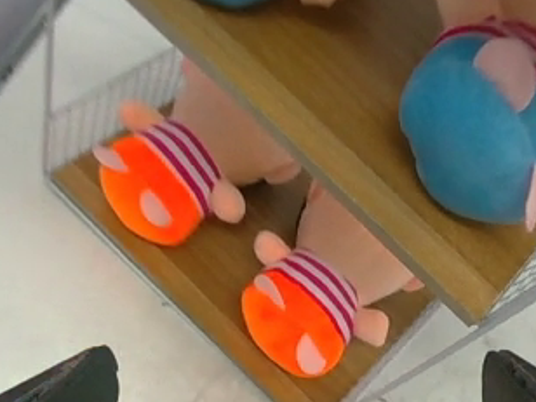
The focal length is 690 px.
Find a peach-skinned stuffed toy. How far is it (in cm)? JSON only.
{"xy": [307, 301], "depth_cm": 48.2}
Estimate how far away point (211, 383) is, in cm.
52.6
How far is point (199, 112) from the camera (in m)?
0.511
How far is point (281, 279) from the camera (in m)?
0.488
